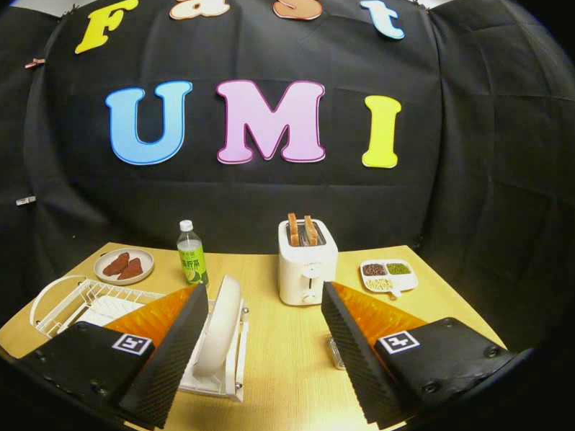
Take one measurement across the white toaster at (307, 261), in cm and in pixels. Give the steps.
Physical size ≈ 11.6 cm
Opposite edges: (279, 262), (337, 261)
Size in the image = √((337 − 279)² + (262 − 261)²) = 58 px
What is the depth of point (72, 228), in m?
0.682
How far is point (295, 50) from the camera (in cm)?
66.2
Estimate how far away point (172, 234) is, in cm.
74.8
